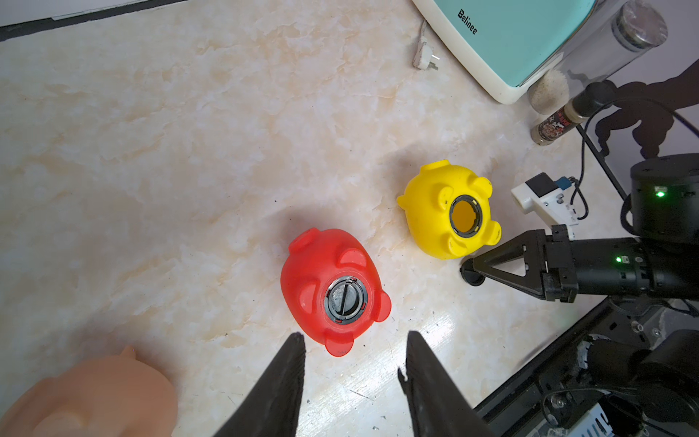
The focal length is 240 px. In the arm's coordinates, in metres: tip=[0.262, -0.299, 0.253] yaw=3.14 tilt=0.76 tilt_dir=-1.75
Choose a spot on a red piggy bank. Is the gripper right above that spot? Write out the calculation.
Red piggy bank: pixel (336, 298)
Where the gripper would land: (327, 309)
Error right in the picture ~ 0.009 m
Error up in the picture ~ 0.010 m
Picture right, in the arm's axes = (cos(yaw), sin(yaw)) = (cos(3.14), sin(3.14)) = (-1.000, 0.002)
Picture up, in the arm's axes = (-sin(yaw), cos(yaw)) = (-0.002, -1.000)
Move = error right * picture right + error up * picture up = 0.009 * (-1.000, 0.002) + 0.010 * (-0.002, -1.000) = (-0.009, -0.010) m
New position = tip + move = (0.262, -0.299) + (-0.009, -0.010) = (0.253, -0.309) m
Distance to move = sqrt((-0.009)**2 + (-0.010)**2) = 0.013 m
Lined up (within 0.02 m)? 0.013 < 0.02, so yes
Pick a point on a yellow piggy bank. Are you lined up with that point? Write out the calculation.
Yellow piggy bank: pixel (442, 202)
Where the gripper would land: (327, 309)
Error right in the picture ~ 0.124 m
Error up in the picture ~ 0.102 m
Picture right, in the arm's axes = (cos(yaw), sin(yaw)) = (cos(3.14), sin(3.14)) = (-1.000, 0.002)
Picture up, in the arm's axes = (-sin(yaw), cos(yaw)) = (-0.002, -1.000)
Move = error right * picture right + error up * picture up = 0.124 * (-1.000, 0.002) + 0.102 * (-0.002, -1.000) = (-0.124, -0.102) m
New position = tip + move = (0.262, -0.299) + (-0.124, -0.102) = (0.138, -0.401) m
Distance to move = sqrt((-0.124)**2 + (-0.102)**2) = 0.161 m
Lined up (within 0.02 m)? 0.161 >= 0.02, so no
